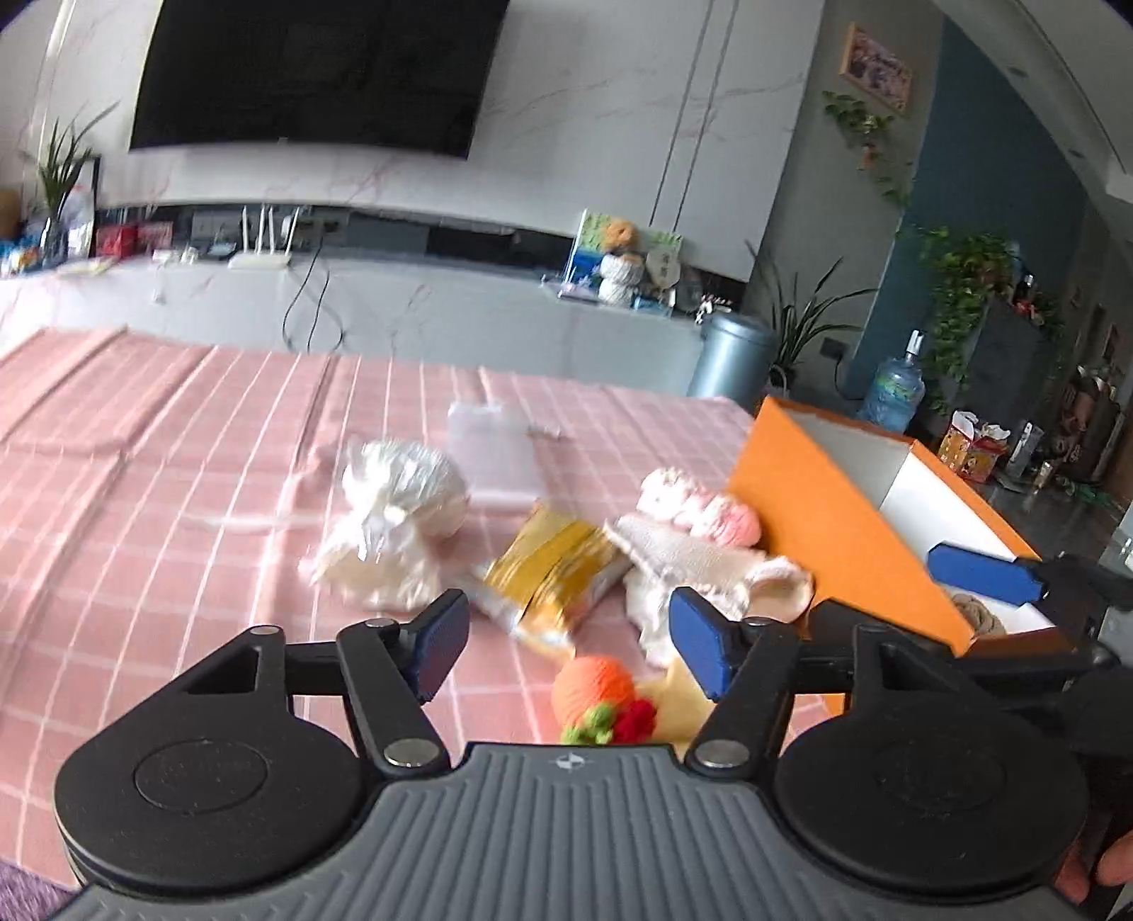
Is the yellow packet more than 0.1 m wide from edge to edge? Answer: Nope
In camera-relative terms, what left/right, up/down and forward/back movement carries the pink-and-white plush at pixel (698, 507) to the position of the yellow packet at pixel (553, 574)? No need to be exact. Answer: 0.10 m left; 0.03 m down; 0.08 m back
